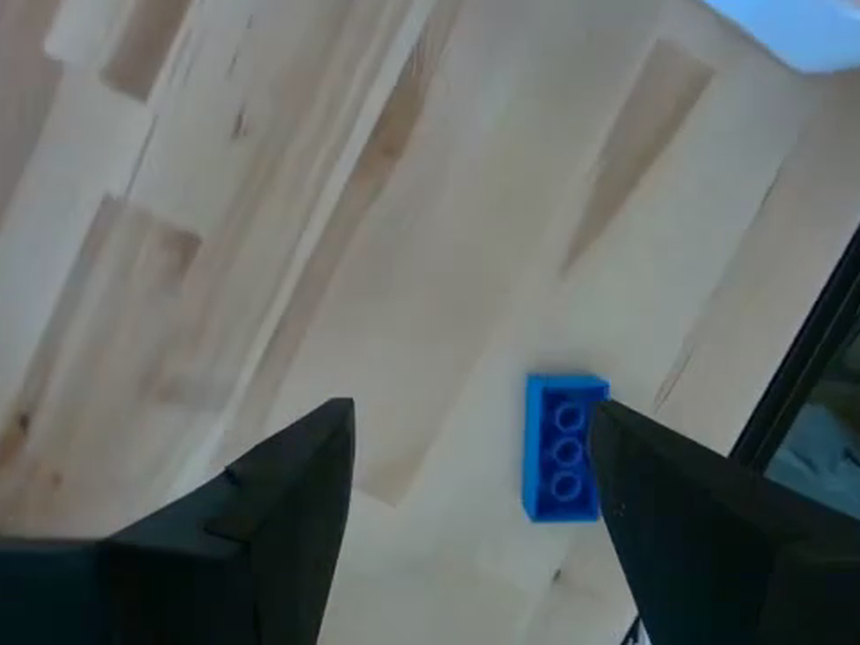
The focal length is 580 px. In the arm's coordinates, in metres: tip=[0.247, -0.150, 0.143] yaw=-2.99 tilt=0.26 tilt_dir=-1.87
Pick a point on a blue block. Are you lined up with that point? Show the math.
Blue block: at (561, 500)
Going straight down, the gripper lands at: (412, 329)
Offset right in the picture ≈ 0.067 m
Offset up in the picture ≈ -0.078 m
Picture right, in the arm's axes = (cos(yaw), sin(yaw)) = (cos(-2.99), sin(-2.99)) = (-0.989, -0.151)
Picture up, in the arm's axes = (-sin(yaw), cos(yaw)) = (0.151, -0.989)
Move = offset right × picture right + offset up × picture up = 0.067 × (-0.989, -0.151) + (-0.078) × (0.151, -0.989) = (-0.078, 0.067) m
Goal = tip + move = (0.247, -0.150) + (-0.078, 0.067) = (0.169, -0.083) m
Distance to move = √((-0.078)² + 0.067²) = 0.103 m
Lined up (within 0.02 m)? 0.103 ≥ 0.02, so no
